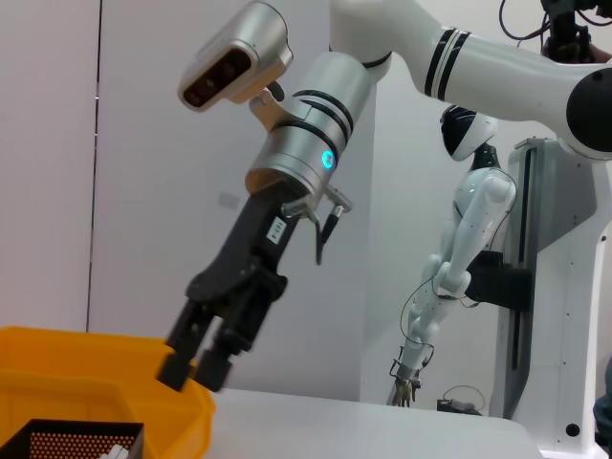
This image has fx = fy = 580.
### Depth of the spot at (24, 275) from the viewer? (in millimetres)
Depth: 696 millimetres.

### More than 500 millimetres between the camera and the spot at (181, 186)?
yes

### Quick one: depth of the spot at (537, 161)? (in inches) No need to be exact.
Somewhere near 77 inches.

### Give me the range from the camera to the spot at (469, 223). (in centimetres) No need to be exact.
184 centimetres.

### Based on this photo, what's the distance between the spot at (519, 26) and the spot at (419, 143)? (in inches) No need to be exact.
approx 22 inches

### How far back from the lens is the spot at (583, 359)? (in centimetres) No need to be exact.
186 centimetres, roughly.

